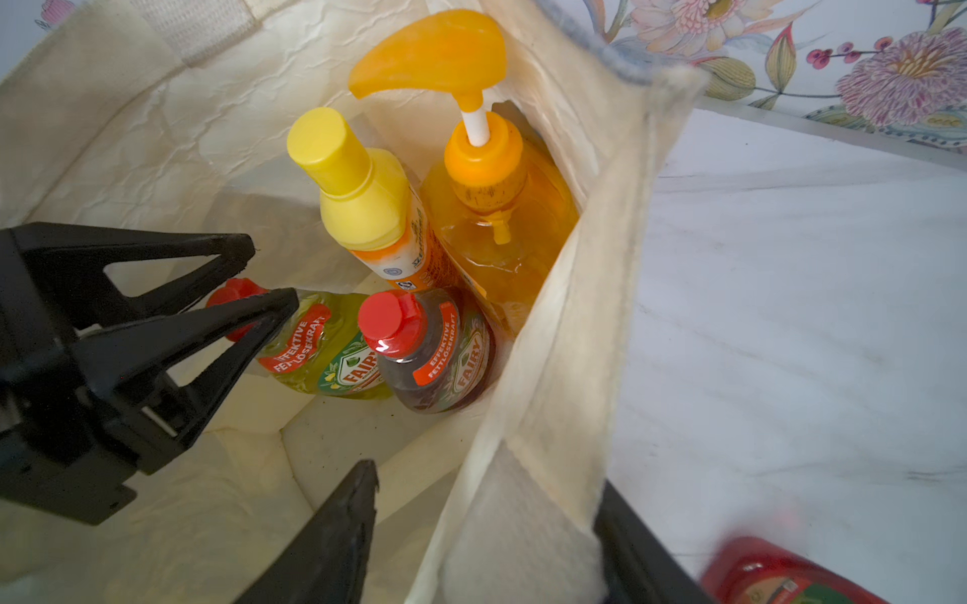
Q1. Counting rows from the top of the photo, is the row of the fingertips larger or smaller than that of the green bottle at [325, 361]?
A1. Larger

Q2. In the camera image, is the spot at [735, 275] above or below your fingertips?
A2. Above

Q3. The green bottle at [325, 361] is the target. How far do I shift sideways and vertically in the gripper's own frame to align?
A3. 0.096 metres left, 0.048 metres down

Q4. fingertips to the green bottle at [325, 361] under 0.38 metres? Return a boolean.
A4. True

